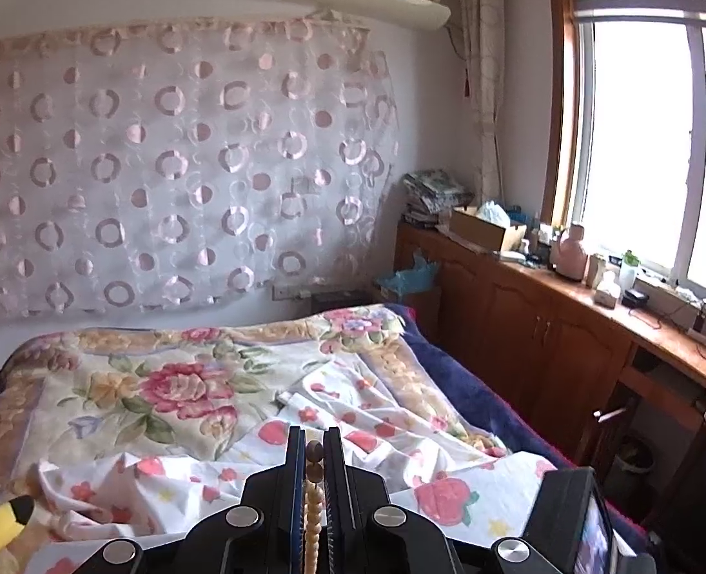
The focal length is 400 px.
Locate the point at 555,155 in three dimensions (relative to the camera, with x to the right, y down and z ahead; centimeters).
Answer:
(104.2, -70.2, 177.8)

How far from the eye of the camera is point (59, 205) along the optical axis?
149.6cm

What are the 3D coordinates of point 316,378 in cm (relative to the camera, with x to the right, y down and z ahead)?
(-10.5, 26.5, 112.4)

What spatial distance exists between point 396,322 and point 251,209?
1.002m

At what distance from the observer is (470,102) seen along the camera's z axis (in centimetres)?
207.0

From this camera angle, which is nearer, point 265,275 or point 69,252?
point 69,252

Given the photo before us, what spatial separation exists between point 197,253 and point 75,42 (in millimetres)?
1315

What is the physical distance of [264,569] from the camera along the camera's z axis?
0.198 feet

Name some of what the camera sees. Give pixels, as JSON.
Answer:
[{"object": "cream bead strand", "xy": [308, 536]}]

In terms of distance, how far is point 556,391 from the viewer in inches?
56.01

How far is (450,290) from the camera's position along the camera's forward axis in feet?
6.595

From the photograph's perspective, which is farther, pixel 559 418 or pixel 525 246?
pixel 525 246

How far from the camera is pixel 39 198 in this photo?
1430mm

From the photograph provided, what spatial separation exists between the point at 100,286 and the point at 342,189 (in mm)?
1373

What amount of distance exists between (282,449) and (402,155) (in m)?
1.876

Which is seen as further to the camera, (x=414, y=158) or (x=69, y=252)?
(x=414, y=158)

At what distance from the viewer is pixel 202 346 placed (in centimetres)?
123.1

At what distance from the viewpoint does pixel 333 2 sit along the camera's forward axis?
1712 mm
